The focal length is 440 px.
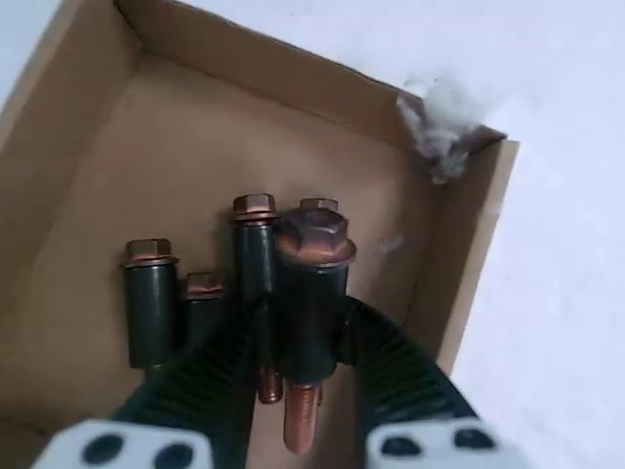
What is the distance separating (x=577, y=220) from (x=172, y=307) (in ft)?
0.57

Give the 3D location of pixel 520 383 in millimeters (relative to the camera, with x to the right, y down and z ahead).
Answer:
(83, 62, 185)

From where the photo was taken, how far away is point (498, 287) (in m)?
0.19

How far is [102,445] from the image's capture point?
74 millimetres

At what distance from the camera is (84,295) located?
169mm

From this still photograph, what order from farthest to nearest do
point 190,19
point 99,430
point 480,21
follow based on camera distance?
point 480,21
point 190,19
point 99,430

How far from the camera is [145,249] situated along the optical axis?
0.16m

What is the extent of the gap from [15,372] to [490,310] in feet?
0.62

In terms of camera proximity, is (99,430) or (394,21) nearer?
(99,430)

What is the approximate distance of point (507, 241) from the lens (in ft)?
0.63

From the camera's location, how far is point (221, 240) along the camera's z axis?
17.4cm

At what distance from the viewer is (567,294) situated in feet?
0.63

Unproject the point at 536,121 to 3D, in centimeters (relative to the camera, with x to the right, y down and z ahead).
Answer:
(9.6, -5.0, 19.7)

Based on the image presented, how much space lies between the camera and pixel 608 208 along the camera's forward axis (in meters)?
0.20

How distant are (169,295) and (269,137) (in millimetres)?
73

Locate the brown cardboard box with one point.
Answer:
[284,72]

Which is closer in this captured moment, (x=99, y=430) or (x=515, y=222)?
(x=99, y=430)

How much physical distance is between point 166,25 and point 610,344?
0.717 feet
